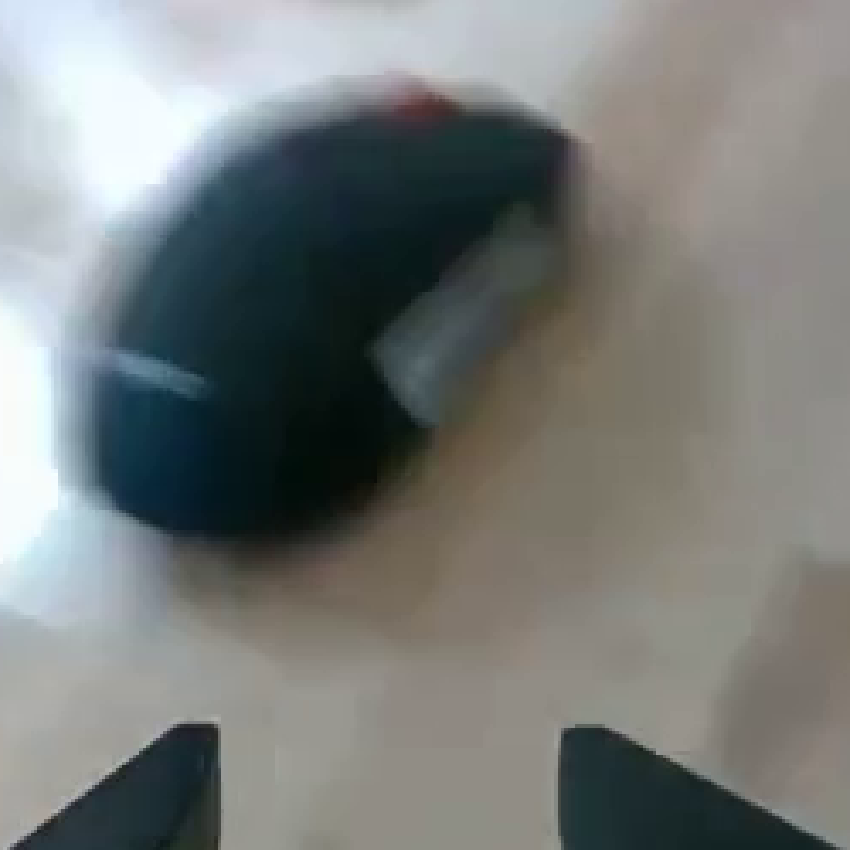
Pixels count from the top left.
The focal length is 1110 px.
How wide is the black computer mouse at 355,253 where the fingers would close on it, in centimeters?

Approx. 5.8 centimeters.

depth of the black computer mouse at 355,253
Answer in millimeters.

Approx. 170 millimeters.

